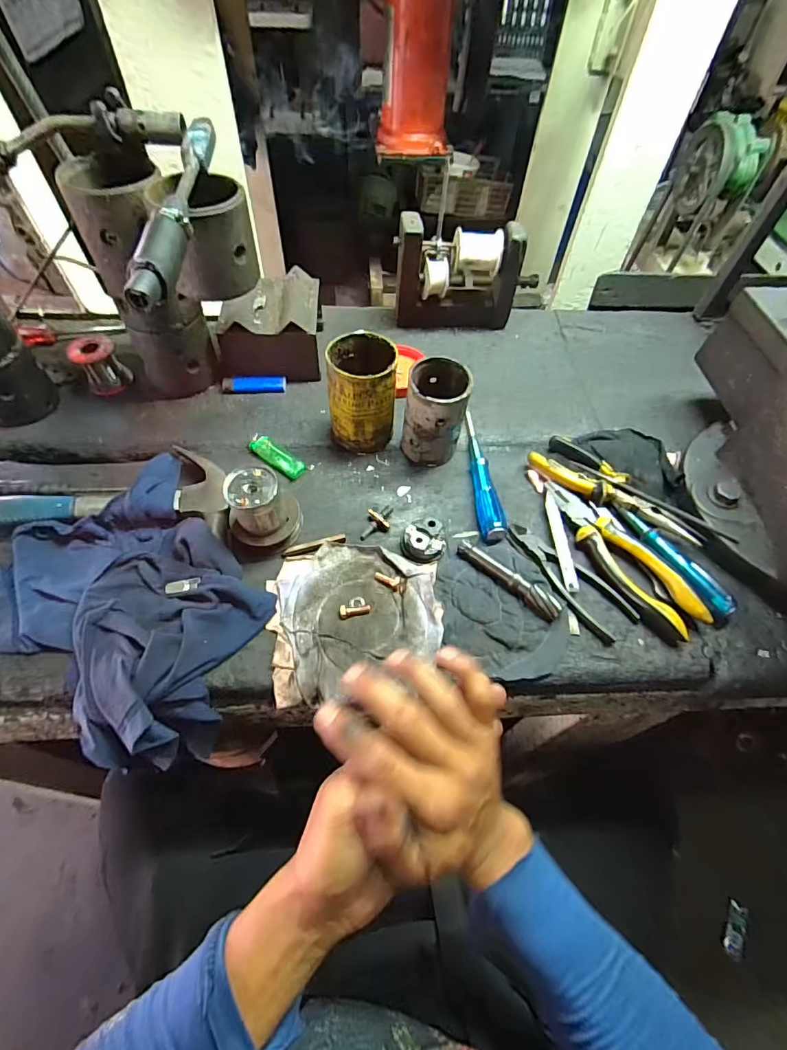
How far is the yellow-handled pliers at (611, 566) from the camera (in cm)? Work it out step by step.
Opposite edges: (539, 470), (680, 645)
Physical size across the view ~ 23.0 cm
Apparent size = sqrt((680 - 539)**2 + (645 - 470)**2) = 225 px
Focal length ~ 460 px
Depth = focal length * physical size / apparent size = 460 * 23.0 / 225 = 47.0 cm
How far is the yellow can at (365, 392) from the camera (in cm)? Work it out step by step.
Opposite edges: (360, 331), (360, 453)
Physical size across the view ~ 14.0 cm
Apparent size = 453 - 331 = 122 px
Depth = focal length * physical size / apparent size = 460 * 14.0 / 122 = 52.8 cm
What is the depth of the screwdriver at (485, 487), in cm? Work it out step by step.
Opposite edges: (466, 411), (496, 543)
Physical size across the view ~ 15.7 cm
Apparent size = sqrt((496 - 466)**2 + (543 - 411)**2) = 135 px
Depth = focal length * physical size / apparent size = 460 * 15.7 / 135 = 53.5 cm
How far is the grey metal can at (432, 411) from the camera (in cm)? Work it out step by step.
Opposite edges: (444, 356), (428, 467)
Physical size across the view ~ 12.6 cm
Apparent size = sqrt((444 - 428)**2 + (467 - 356)**2) = 112 px
Depth = focal length * physical size / apparent size = 460 * 12.6 / 112 = 51.8 cm
